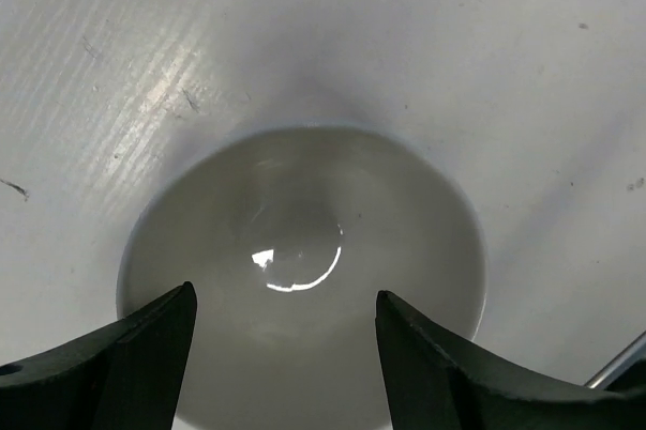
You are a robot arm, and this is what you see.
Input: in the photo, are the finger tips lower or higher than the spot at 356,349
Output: higher
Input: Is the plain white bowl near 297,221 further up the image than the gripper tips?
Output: yes
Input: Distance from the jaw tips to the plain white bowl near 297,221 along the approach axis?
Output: around 1.7 in
